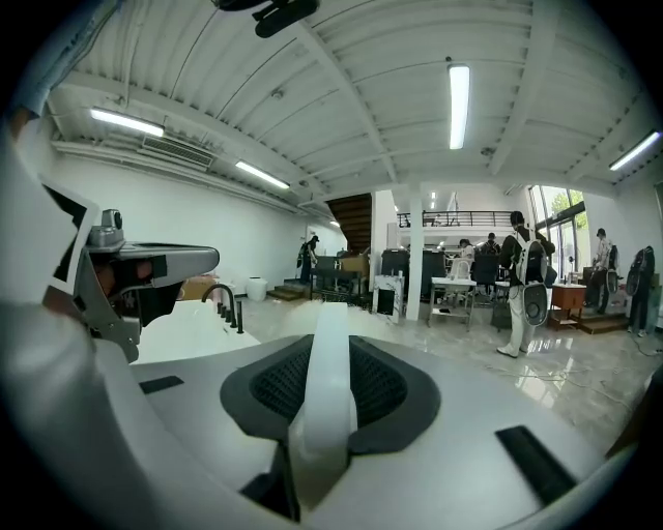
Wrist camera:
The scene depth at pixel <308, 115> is 1.60 metres.
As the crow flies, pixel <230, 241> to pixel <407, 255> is 3.99 metres.
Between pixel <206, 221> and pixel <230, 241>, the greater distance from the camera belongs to pixel <230, 241>.
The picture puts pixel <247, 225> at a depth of 3.64 metres.
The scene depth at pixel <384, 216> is 3.87 metres.
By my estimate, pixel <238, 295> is 3.52 metres from the camera.
